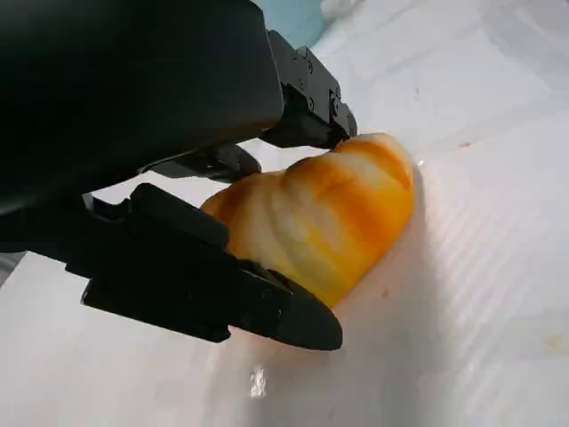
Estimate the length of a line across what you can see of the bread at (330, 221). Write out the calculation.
True size ≈ 4.9 cm
Endpoints: (293, 163), (365, 274)
Size in the image = √((365 − 293)² + (274 − 163)²) = 132 px
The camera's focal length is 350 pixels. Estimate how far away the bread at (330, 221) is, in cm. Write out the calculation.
Depth = focal length × true size ÷ size in the image = 350 × 4.9 ÷ 132 = 13.0 cm
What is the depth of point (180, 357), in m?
0.17
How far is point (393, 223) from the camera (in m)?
0.13
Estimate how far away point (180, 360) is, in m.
0.17
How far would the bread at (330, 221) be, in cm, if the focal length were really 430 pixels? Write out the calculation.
Depth = focal length × true size ÷ size in the image = 430 × 4.9 ÷ 132 = 16.0 cm
